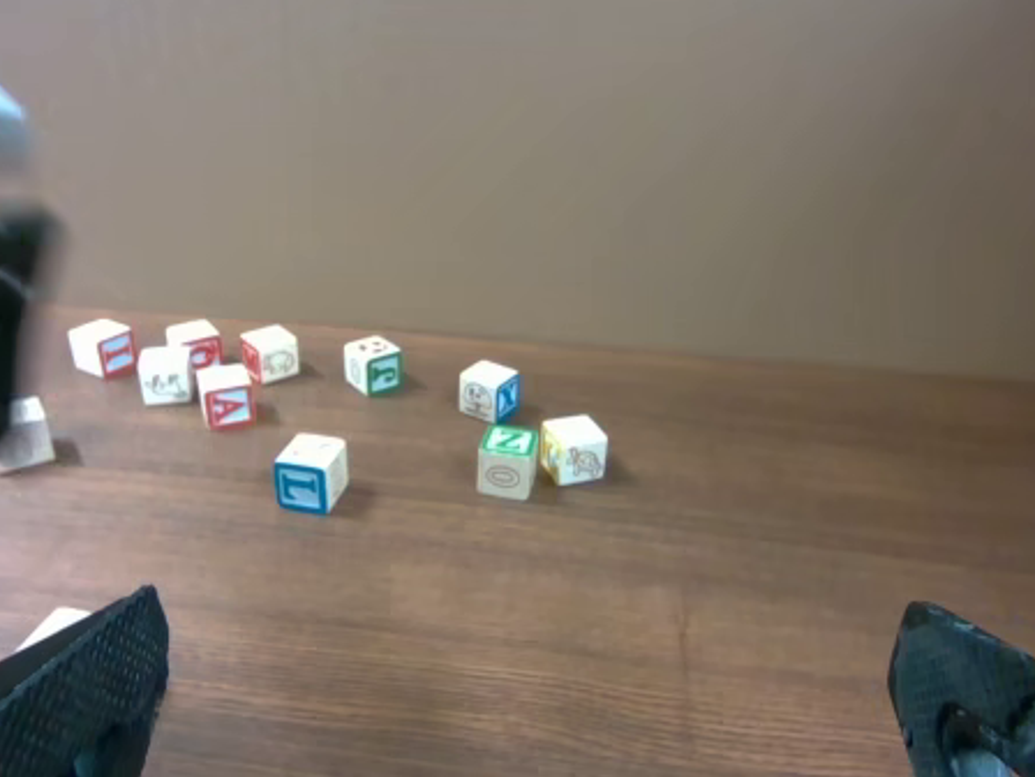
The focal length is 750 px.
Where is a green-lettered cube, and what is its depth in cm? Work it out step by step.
Pixel: (509, 442)
Opposite edges: (503, 495), (511, 426)
Apparent size = sqrt((511 - 503)^2 + (495 - 426)^2) = 69 px
Physical size ≈ 4.0 cm
Distance from the camera = focal length * physical size / apparent size = 750 * 4.0 / 69 = 43.5 cm
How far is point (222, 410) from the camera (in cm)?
48.3
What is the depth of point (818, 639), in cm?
35.2
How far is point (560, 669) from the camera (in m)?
0.326
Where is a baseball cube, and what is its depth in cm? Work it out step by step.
Pixel: (576, 445)
Opposite edges: (541, 449), (606, 449)
Apparent size = 606 - 541 = 65 px
Physical size ≈ 3.9 cm
Distance from the camera = focal length * physical size / apparent size = 750 * 3.9 / 65 = 45.0 cm
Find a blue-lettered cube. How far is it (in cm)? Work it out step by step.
Pixel: (488, 387)
Opposite edges: (458, 391), (518, 391)
Apparent size = 518 - 458 = 60 px
Physical size ≈ 4.1 cm
Distance from the camera = focal length * physical size / apparent size = 750 * 4.1 / 60 = 51.2 cm
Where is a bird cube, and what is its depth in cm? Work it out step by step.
Pixel: (310, 470)
Opposite edges: (273, 467), (348, 479)
Apparent size = sqrt((348 - 273)^2 + (479 - 467)^2) = 76 px
Physical size ≈ 4.1 cm
Distance from the camera = focal length * physical size / apparent size = 750 * 4.1 / 76 = 40.5 cm
